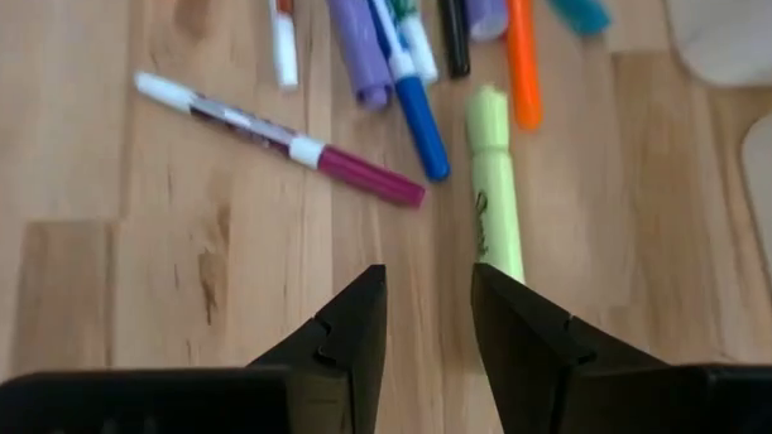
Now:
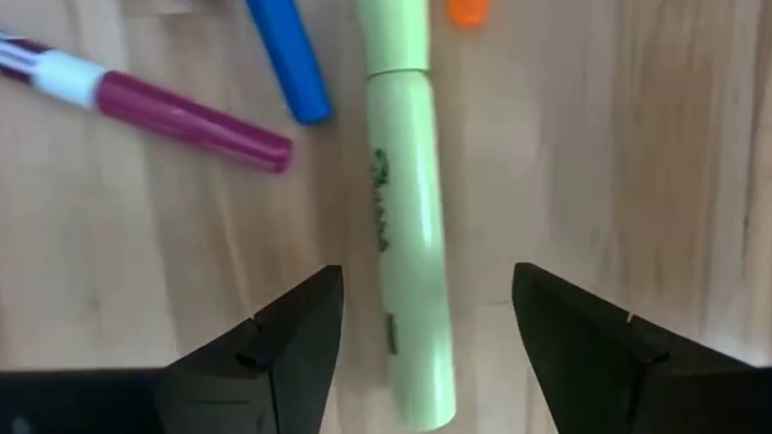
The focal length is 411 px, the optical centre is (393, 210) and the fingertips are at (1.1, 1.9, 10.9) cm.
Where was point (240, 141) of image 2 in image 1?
[396, 187]
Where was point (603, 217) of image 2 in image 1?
[629, 252]
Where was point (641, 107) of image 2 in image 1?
[644, 179]
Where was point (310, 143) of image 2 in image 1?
[435, 193]
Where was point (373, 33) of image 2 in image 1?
[475, 125]
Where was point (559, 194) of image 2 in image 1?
[596, 234]
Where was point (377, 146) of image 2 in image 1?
[479, 190]
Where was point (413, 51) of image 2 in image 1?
[500, 136]
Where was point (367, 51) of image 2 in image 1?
[471, 138]
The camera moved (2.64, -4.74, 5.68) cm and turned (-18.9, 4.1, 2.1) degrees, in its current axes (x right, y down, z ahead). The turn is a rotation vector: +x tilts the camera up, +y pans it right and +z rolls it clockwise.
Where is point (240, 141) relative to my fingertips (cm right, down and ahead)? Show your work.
In image 1: (396, 187)
Lens distortion: small
Without the rotation = (396, 187) rotated by (18.9, -4.1, -2.1) degrees = (362, 43)
Shift in x = 362 - 240 = 122 px
Pixels from centre = 362 - 393 = -31 px
Depth = (focal length × move right - pixels from centre × move ahead) / shift = (411 × 2.64 - (-31) × 5.68) / 122 = (1085.04 - (-176.08)) / 122 = 1261.12 / 122 = 10.3 cm
Right of the camera = (x - centre x) × depth / focal length = (240 - 393) × 10.3 / 411 = -3.8 cm
Down from the camera = (y - centre y) × depth / focal length = (141 - 210) × 10.3 / 411 = -1.7 cm
Offset = (right, down, depth) - fingertips = (-3.8, -1.7, 10.3) - (1.1, 1.9, 10.9) = (-4.9, -3.6, -0.6) cm
Between the fingers? no
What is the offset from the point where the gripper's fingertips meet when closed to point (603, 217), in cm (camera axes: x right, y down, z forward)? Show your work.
In image 1: (629, 252)
Lens distortion: small
Without the rotation = (629, 252) rotated by (18.9, -4.1, -2.1) degrees = (595, 107)
Shift in y = 107 - 217 = -110 px
Pixels from centre = 107 - 210 = -103 px
Depth = (focal length × move down - pixels from centre × move ahead) / shift = (411 × (-4.74) - (-103) × 5.68) / (-110) = (-1948.14 - (-585.04)) / (-110) = -1363.1 / (-110) = 12.4 cm
Right of the camera = (x - centre x) × depth / focal length = (603 - 393) × 12.4 / 411 = 6.3 cm
Down from the camera = (y - centre y) × depth / focal length = (217 - 210) × 12.4 / 411 = 0.2 cm
Offset = (right, down, depth) - fingertips = (6.3, 0.2, 12.4) - (1.1, 1.9, 10.9) = (5.2, -1.7, 1.5) cm
Between the fingers? no
